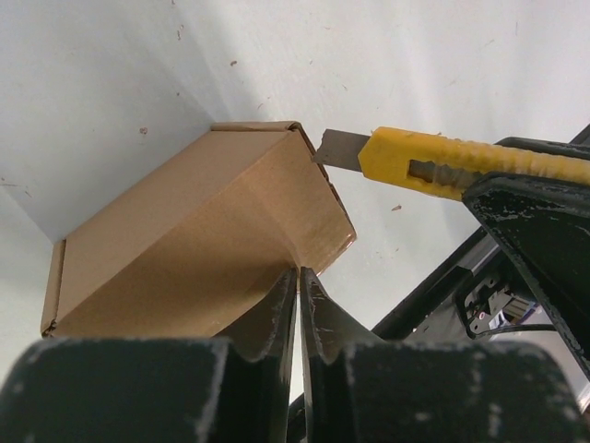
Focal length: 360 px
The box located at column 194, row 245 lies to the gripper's left.
